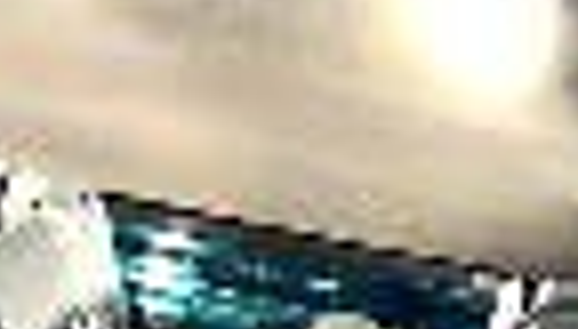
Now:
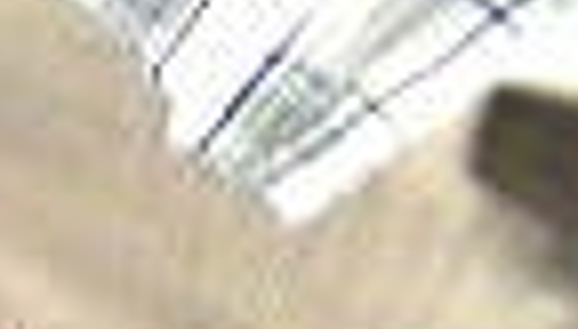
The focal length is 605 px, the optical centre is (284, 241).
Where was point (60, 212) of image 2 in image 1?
[177, 55]
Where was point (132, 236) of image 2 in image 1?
[228, 52]
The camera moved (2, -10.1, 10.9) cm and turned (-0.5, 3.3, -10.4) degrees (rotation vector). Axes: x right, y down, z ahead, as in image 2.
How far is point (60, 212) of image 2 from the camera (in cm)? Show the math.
Match in image 1: (177, 55)
Lens distortion: too large to triangulate
Depth by eye ≈ 19.7 cm
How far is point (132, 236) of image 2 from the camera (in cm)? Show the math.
Match in image 1: (228, 52)
Lens distortion: small
With the camera's turn undone = (228, 52) rotated by (0.5, -3.3, 10.4) degrees = (229, 35)
Shift in y = 35 - 236 = -201 px
Pixels from centre = 35 - 241 = -206 px
Depth = (focal length · move down - pixels from centre · move ahead) / shift = (605 · (-10.1) - (-206) · 10.9) / (-201) = (-6110.5 - (-2245.4)) / (-201) = -3865.1 / (-201) = 19.2 cm
